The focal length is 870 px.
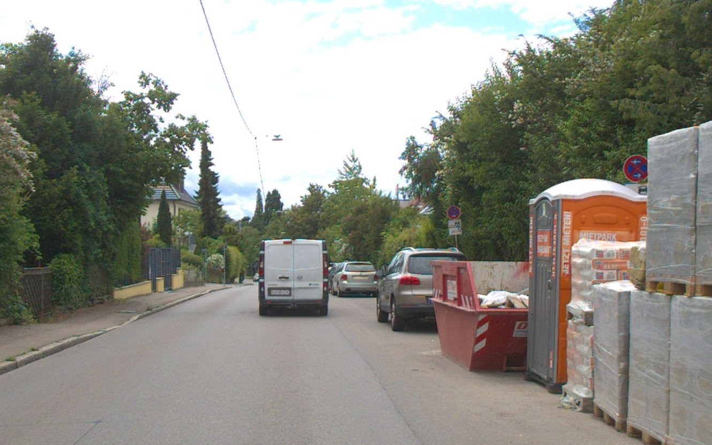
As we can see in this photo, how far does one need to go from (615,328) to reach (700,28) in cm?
704

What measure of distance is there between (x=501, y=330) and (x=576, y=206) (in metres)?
2.09

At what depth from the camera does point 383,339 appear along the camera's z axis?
1594 cm

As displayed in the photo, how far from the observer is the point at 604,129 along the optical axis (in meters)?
16.0

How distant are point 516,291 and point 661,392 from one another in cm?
736

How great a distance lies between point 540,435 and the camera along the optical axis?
7.58 m

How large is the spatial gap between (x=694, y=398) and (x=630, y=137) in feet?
31.1

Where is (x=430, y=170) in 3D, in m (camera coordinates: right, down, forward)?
(2.67, -1.79, 31.53)

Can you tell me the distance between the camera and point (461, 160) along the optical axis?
2549cm

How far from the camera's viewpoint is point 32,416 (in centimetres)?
810

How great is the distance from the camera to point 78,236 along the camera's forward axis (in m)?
23.0

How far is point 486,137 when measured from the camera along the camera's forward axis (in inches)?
870

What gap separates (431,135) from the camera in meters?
32.7

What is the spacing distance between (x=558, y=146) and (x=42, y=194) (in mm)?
12556

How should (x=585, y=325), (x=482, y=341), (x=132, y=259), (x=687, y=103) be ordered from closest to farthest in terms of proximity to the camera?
1. (x=585, y=325)
2. (x=482, y=341)
3. (x=687, y=103)
4. (x=132, y=259)

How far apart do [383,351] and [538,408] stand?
5.25 metres

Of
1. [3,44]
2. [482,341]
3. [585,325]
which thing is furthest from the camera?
[3,44]

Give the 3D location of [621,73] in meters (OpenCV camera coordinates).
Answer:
(4.47, -2.38, 14.97)

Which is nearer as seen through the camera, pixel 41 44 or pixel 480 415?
pixel 480 415

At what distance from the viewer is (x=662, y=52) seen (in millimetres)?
13635

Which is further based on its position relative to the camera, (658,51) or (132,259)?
(132,259)

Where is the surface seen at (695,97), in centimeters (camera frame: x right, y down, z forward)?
(506, -178, 1332)

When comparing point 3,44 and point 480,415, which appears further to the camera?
point 3,44
